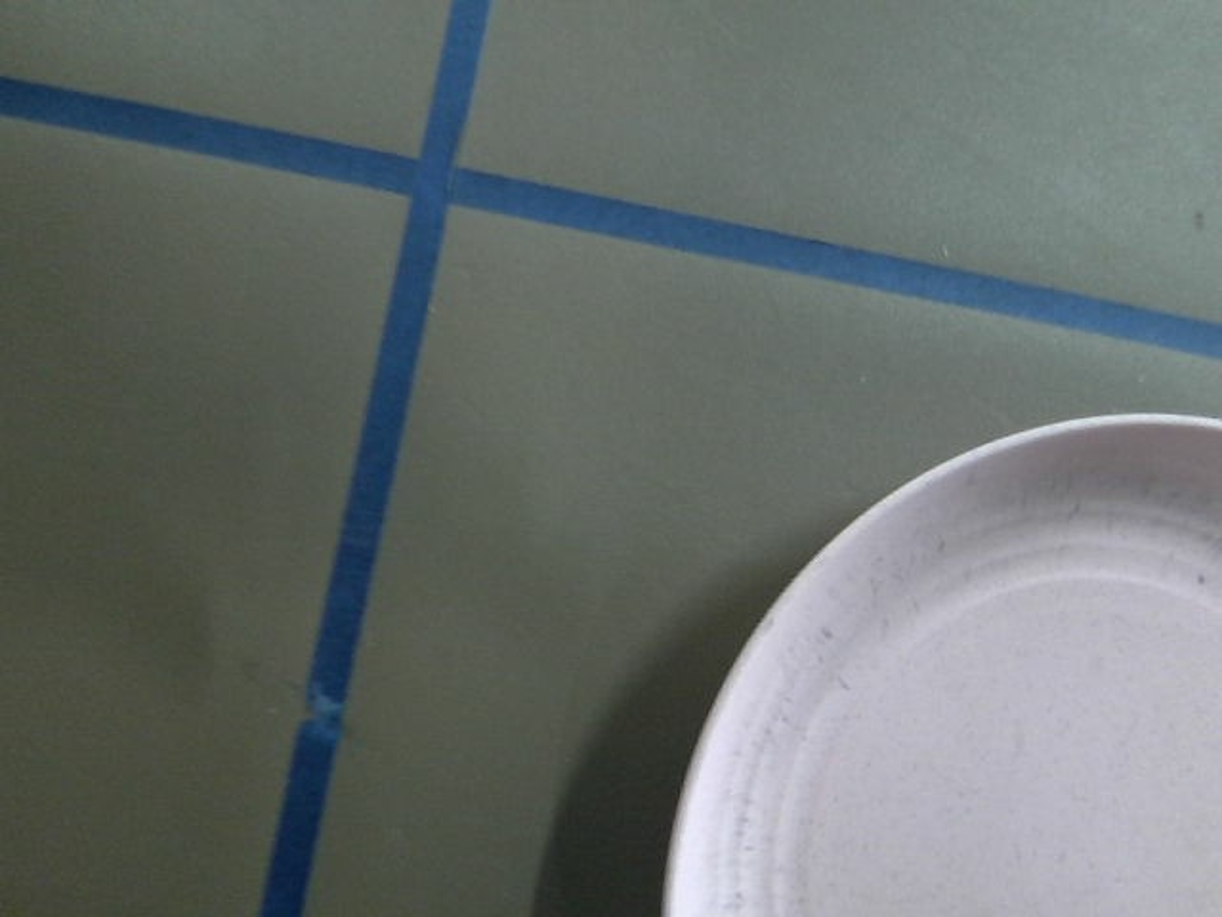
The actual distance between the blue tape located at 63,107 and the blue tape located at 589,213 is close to 5.3 inches.
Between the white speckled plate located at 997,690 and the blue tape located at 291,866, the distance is 7.0 inches.
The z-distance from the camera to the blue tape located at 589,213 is 9.1 inches.
